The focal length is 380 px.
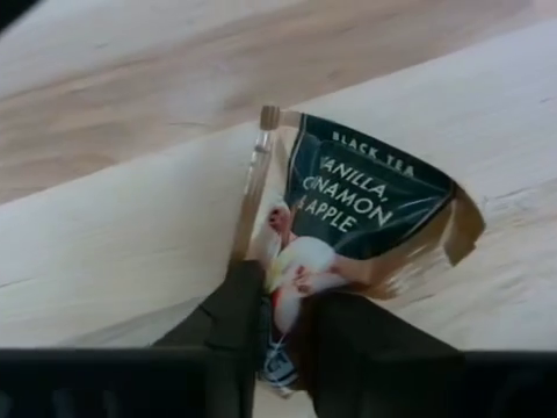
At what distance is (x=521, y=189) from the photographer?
0.104 metres

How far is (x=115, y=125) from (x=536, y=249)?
11.6cm

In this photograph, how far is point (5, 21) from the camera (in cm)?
8.8

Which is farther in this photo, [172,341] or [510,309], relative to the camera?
[510,309]

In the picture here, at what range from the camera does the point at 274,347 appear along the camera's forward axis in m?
0.089

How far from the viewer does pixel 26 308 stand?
96 mm

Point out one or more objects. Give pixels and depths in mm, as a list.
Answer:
- tea sachet (353,215): 89 mm

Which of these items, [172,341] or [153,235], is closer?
[172,341]

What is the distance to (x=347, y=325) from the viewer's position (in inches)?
2.69

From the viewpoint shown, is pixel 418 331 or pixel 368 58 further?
pixel 368 58

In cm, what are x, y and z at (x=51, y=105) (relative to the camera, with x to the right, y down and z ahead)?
(-5.8, -2.7, 9.1)

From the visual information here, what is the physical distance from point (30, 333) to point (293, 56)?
102 mm

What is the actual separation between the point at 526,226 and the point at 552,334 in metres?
0.032

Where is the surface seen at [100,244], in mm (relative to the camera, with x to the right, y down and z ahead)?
(-48, 9, 96)

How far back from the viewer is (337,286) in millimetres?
88

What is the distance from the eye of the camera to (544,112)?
102 mm

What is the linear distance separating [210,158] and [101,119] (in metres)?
0.030

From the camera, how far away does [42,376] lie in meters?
0.033
